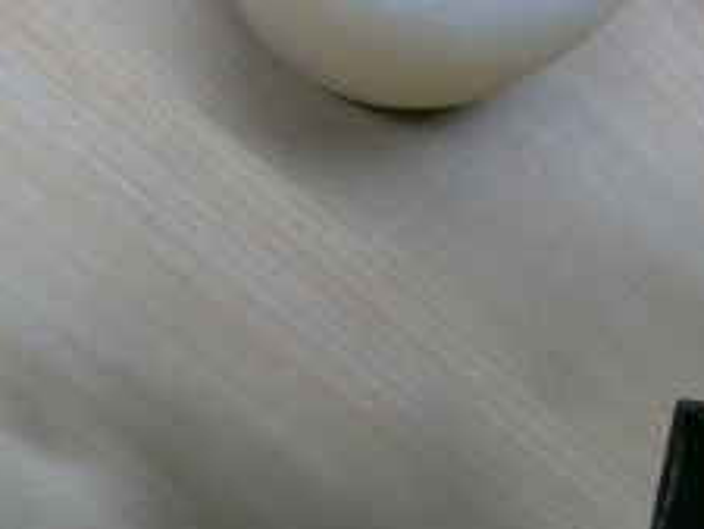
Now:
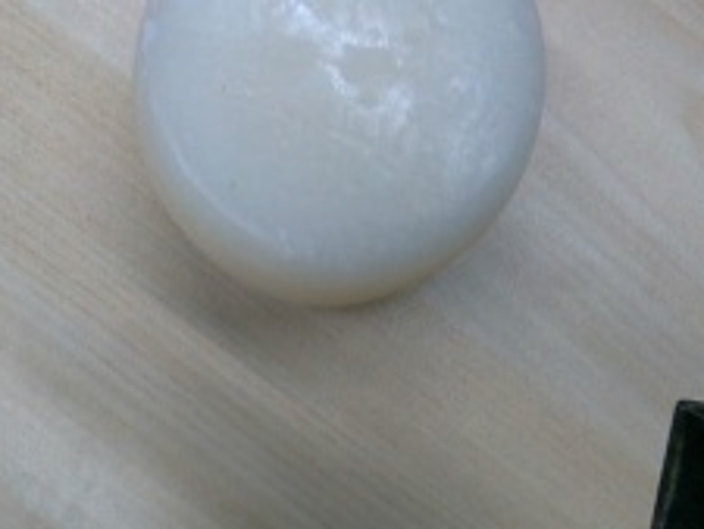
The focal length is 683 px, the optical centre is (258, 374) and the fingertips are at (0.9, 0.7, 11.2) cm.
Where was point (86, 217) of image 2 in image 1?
[115, 3]
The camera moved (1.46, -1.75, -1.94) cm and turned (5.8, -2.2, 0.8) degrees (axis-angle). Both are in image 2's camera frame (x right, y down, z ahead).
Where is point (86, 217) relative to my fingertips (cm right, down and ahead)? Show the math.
Same point in image 1: (115, 3)
Lens distortion: small
Without the rotation = (115, 3) rotated by (-5.8, 2.2, -0.8) degrees = (144, 92)
Shift in y = 92 - 217 = -125 px
Pixels from centre = 92 - 374 = -282 px
Depth = (focal length × move down - pixels from centre × move ahead) / shift = (683 × (-1.75) - (-282) × (-1.94)) / (-125) = (-1195.25 - 547.08) / (-125) = -1742.33 / (-125) = 13.9 cm
Right of the camera = (x - centre x) × depth / focal length = (86 - 258) × 13.9 / 683 = -3.5 cm
Down from the camera = (y - centre y) × depth / focal length = (217 - 374) × 13.9 / 683 = -3.2 cm
From the fingertips = (right, down, depth) - fingertips = (-3.5, -3.2, 13.9) - (0.9, 0.7, 11.2) = (-4.4, -3.9, 2.7) cm
Would the fingertips close on that exact spot? no
